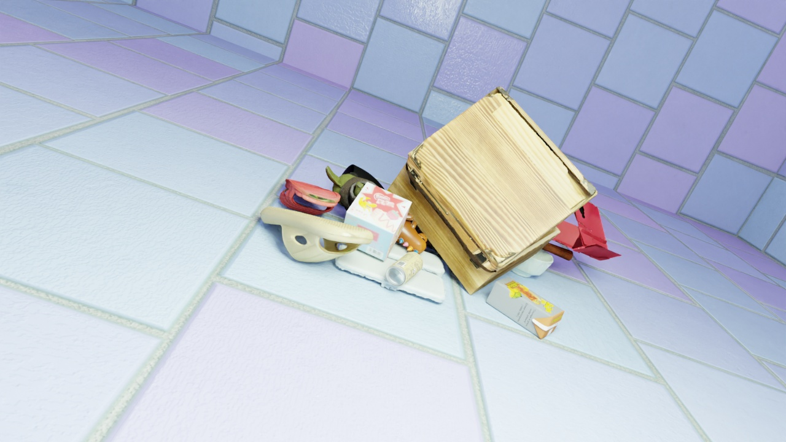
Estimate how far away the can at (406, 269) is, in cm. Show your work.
Edge pixels: (387, 283), (420, 256)
True size ≈ 7.4 cm
Size in pixels = sqrt((420 - 387)^2 + (283 - 256)^2) = 43 px
Focal length ≈ 560 px
Distance = focal length * true size / size in pixels = 560 * 7.4 / 43 = 96.4 cm
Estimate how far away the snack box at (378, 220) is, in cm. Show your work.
Edge pixels: (388, 191), (360, 250)
True size ≈ 11.8 cm
Size in pixels = sqrt((388 - 360)^2 + (250 - 191)^2) = 65 px
Distance = focal length * true size / size in pixels = 560 * 11.8 / 65 = 101.7 cm
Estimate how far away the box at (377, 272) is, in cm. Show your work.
Edge pixels: (334, 260), (444, 290)
True size ≈ 21.2 cm
Size in pixels = sqrt((444 - 334)^2 + (290 - 260)^2) = 114 px
Distance = focal length * true size / size in pixels = 560 * 21.2 / 114 = 104.1 cm
